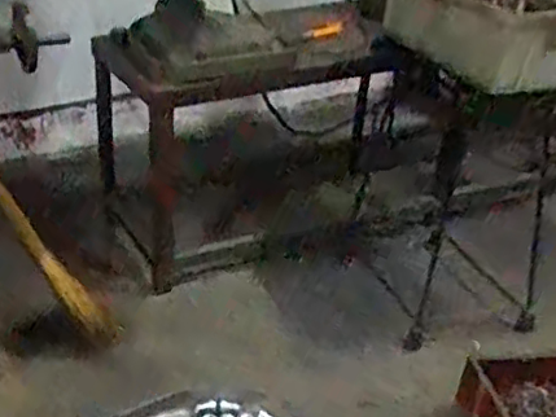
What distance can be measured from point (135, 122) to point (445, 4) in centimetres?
122.1

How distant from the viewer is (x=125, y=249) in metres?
2.439

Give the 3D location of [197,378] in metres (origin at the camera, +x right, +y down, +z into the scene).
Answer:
(-0.221, 0.478, 2.071)

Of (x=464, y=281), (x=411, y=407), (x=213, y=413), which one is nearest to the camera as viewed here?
(x=213, y=413)

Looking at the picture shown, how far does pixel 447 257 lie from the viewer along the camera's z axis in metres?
2.242

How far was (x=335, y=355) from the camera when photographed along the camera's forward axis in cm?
206.4

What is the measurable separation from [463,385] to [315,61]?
1041 mm

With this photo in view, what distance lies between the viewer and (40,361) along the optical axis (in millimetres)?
1875

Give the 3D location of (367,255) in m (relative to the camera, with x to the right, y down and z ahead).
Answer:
(0.237, 0.137, 2.172)

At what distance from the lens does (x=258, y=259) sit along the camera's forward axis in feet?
7.631

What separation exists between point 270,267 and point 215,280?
295mm

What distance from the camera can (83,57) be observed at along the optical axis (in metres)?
2.677

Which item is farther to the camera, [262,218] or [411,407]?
[262,218]

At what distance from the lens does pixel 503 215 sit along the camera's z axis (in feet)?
7.446

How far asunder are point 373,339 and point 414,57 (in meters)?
0.785

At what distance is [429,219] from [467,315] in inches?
14.38

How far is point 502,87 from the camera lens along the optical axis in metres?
1.750

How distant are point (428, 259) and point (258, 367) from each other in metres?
0.569

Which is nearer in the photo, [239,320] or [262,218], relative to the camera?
[239,320]

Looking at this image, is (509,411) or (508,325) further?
(508,325)

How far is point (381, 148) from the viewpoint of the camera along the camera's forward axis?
2.849m

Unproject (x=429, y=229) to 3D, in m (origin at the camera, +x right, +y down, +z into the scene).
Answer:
(0.434, 0.073, 2.378)

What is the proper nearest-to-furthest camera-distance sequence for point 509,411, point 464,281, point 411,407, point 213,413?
point 213,413 → point 509,411 → point 411,407 → point 464,281
